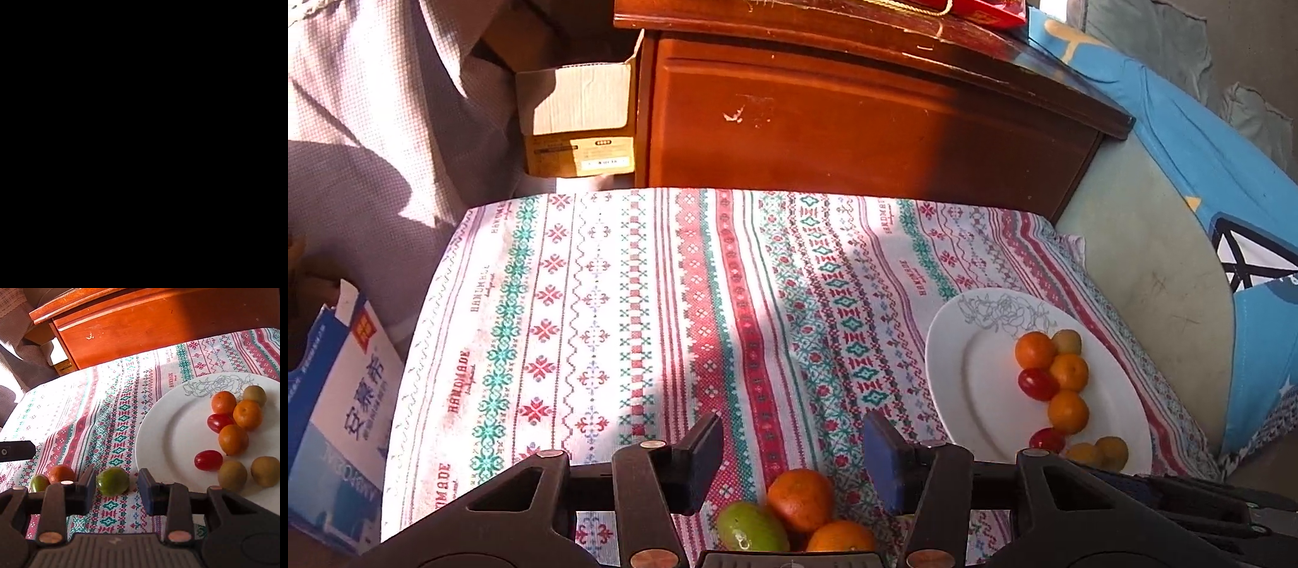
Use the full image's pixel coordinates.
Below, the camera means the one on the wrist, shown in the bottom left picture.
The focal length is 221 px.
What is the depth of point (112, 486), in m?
0.203
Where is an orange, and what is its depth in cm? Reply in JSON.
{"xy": [61, 473], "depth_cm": 23.7}
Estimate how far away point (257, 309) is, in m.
0.283
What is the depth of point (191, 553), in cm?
4.9
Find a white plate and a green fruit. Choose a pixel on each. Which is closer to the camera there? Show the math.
White plate: at (164, 430), depth ≈ 24.3 cm
Green fruit: at (112, 481), depth ≈ 20.4 cm
Comparison: 20.4 < 24.3
Closer to the camera: green fruit
